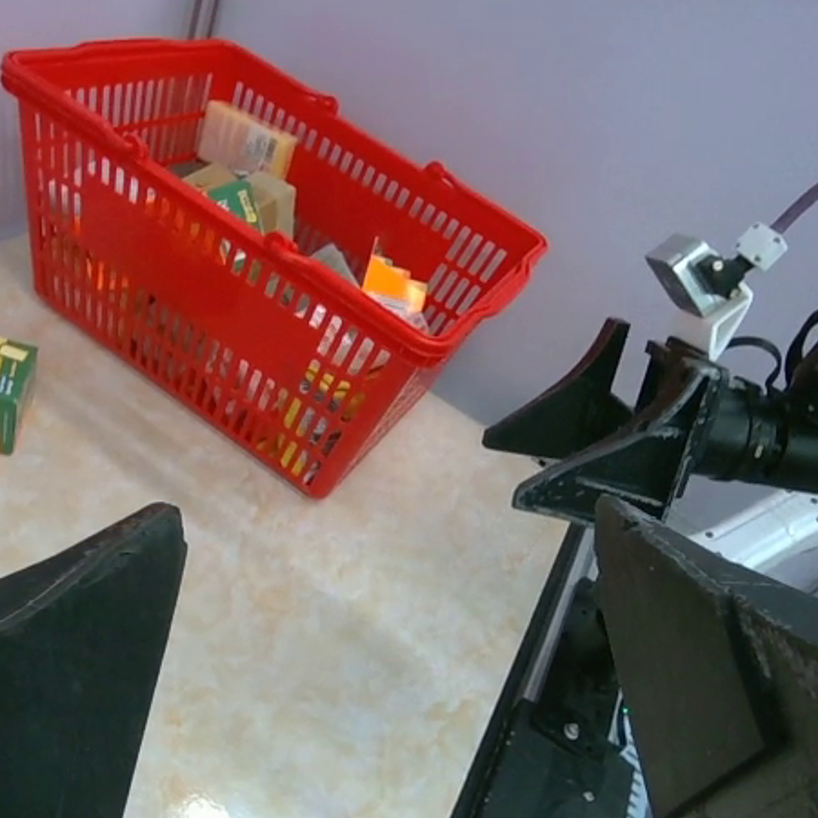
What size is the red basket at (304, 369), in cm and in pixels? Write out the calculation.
Actual size ~ 43.6 cm
Edges: (5, 57), (436, 374)
Apparent size = sqrt((436 - 5)**2 + (374 - 57)**2) = 535 px
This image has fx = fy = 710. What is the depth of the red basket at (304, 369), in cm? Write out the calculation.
Distance from the camera = focal length * actual size / apparent size = 710 * 43.6 / 535 = 57.9 cm
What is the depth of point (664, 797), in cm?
11.0
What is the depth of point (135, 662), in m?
0.121
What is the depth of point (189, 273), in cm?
60.5
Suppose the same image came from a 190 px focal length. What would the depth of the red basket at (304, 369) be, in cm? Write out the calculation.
Distance from the camera = focal length * actual size / apparent size = 190 * 43.6 / 535 = 15.5 cm
